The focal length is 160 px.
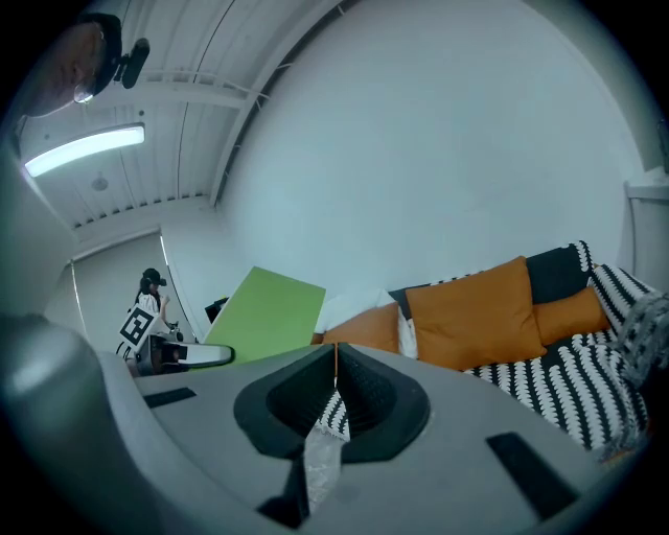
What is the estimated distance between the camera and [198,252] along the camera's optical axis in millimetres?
2051

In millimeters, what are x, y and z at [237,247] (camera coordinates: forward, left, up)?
(2232, 1524, 301)

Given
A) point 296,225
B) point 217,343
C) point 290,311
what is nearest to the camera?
point 217,343

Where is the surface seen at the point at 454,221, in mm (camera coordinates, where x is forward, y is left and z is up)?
(600, -537, 205)

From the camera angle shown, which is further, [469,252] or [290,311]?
[469,252]

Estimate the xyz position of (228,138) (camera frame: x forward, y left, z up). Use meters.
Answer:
(1.309, 1.231, 1.476)

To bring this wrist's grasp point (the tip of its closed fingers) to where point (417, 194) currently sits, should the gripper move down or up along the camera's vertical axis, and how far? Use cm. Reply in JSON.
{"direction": "up", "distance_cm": 39.4}

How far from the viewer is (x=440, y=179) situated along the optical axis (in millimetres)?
578

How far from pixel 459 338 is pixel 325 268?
92.5 centimetres

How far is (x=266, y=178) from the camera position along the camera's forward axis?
133.9cm

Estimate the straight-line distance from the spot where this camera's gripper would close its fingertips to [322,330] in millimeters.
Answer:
943

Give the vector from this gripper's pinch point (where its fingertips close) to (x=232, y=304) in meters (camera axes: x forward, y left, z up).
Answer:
(0.135, 0.171, -0.013)

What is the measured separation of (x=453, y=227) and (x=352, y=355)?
78.0 cm

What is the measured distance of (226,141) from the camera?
1.467m

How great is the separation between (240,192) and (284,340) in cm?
214.4

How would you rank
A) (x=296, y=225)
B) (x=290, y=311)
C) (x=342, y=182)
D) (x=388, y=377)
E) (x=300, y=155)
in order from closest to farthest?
(x=388, y=377) → (x=290, y=311) → (x=342, y=182) → (x=300, y=155) → (x=296, y=225)

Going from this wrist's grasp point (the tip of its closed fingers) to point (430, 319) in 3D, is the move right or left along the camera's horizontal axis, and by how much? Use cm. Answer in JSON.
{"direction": "right", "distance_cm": 40.1}

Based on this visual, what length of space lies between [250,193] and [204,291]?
1.659 metres

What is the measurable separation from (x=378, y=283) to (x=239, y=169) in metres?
2.098

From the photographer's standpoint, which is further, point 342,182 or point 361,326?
point 342,182

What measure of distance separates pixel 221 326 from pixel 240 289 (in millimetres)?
75

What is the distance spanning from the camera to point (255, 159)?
4.493 feet

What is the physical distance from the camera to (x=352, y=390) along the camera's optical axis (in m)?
0.082

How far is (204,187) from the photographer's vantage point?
205.7cm

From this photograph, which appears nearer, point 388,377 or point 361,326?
point 388,377

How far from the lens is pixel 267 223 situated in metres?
1.519

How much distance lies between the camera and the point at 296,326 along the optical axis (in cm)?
26.2
